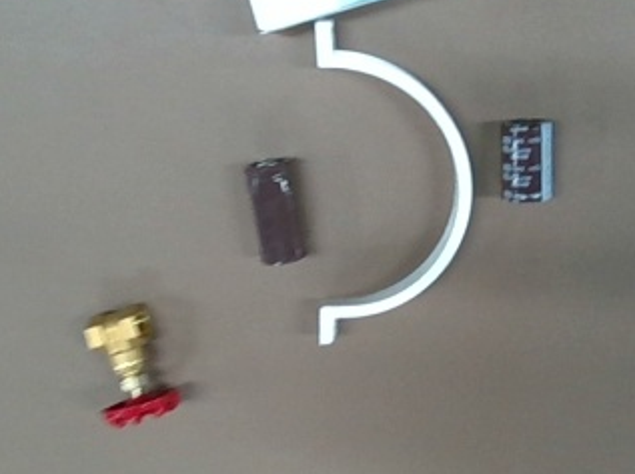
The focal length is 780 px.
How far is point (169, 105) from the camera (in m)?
0.47
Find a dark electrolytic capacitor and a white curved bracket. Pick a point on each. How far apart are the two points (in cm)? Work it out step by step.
Dark electrolytic capacitor: at (271, 179), depth ≈ 46.4 cm
White curved bracket: at (399, 293), depth ≈ 48.4 cm
Gap across the image ≈ 10.4 cm
Depth gap = 48.4 - 46.4 = 2.0 cm
Total distance = sqrt(gap across the image^2 + depth gap^2) = sqrt(10.4^2 + 2.0^2) = 10.6 cm
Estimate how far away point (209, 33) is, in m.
0.46
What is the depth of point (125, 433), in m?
0.55
